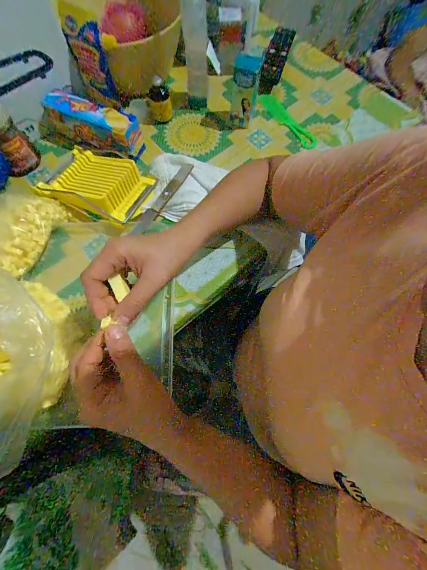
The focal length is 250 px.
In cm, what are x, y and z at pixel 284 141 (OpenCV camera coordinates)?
(14.6, -29.3, 51.9)

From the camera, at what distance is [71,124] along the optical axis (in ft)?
1.55

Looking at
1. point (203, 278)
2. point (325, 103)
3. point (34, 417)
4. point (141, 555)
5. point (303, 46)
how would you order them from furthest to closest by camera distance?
point (303, 46), point (325, 103), point (141, 555), point (203, 278), point (34, 417)

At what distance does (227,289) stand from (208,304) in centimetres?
4.1

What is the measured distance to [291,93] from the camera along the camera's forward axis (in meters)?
0.56

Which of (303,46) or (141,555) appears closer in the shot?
(141,555)

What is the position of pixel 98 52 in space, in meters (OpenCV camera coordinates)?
(-0.192, -0.389, 0.426)

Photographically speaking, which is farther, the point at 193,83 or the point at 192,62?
the point at 193,83

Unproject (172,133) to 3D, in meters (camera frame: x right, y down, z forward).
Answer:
(-0.083, -0.308, 0.518)

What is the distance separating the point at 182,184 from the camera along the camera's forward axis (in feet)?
1.46

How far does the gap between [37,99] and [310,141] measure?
527 mm

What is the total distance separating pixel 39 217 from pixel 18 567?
1.387 feet

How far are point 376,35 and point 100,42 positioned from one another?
0.79 meters

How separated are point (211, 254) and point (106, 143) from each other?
29.2 cm

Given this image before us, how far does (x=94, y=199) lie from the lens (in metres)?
0.41

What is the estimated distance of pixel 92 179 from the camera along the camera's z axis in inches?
17.14

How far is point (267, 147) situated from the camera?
51.6 centimetres

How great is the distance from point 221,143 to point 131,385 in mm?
465

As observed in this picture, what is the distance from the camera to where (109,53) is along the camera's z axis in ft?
1.39

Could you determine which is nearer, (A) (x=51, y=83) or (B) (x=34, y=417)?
(B) (x=34, y=417)

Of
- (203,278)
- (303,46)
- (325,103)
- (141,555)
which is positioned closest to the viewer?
(203,278)

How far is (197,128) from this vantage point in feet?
1.74

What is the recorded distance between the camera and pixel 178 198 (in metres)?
0.44
